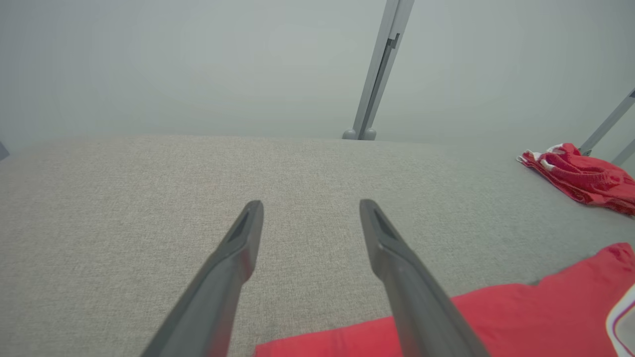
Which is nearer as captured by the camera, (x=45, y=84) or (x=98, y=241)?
(x=98, y=241)

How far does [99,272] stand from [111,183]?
12.6 cm

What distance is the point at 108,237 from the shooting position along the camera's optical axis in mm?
226

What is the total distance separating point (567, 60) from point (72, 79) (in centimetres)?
133.9

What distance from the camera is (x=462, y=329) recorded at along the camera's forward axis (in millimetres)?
53

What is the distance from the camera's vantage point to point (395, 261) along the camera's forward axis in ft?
0.24

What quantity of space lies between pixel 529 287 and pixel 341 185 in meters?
0.21

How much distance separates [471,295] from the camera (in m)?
0.22

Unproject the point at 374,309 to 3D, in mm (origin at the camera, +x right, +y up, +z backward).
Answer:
(49, -114, -204)

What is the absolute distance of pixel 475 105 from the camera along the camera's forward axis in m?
0.78

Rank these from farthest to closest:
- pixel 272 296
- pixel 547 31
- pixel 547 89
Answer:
pixel 547 89
pixel 547 31
pixel 272 296

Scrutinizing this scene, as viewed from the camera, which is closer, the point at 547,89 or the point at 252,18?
the point at 252,18

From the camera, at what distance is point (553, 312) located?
206 millimetres

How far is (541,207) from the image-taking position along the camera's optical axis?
35.5 centimetres

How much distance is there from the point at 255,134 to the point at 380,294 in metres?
0.57

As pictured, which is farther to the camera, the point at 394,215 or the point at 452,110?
the point at 452,110

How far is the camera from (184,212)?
258mm

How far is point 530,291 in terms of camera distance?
21.9 cm

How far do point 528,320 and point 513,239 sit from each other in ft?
0.38

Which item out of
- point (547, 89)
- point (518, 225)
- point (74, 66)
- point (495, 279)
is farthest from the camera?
point (547, 89)

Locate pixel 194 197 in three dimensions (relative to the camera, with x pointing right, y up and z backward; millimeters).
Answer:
(-138, -27, -278)

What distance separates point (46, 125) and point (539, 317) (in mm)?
947

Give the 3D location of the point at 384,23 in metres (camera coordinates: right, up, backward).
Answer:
(0.162, 0.357, -0.572)
